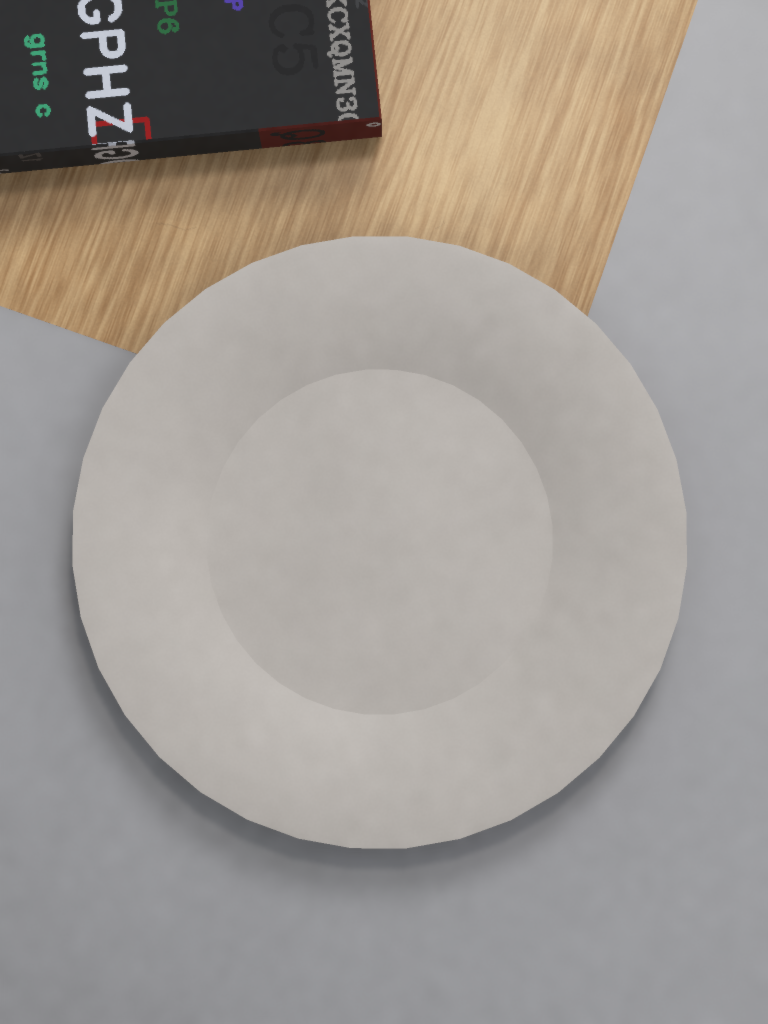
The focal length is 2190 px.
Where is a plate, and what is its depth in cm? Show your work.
Location: (379, 542)
Endpoints: (73, 542), (686, 542)
Span in the image = 686 - 73 = 613 px
Actual span ≈ 20.7 cm
Distance = focal length * actual span / span in the image = 2190 * 20.7 / 613 = 74.0 cm
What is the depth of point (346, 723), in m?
0.741
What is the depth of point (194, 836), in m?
0.743
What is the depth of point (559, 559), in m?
0.747
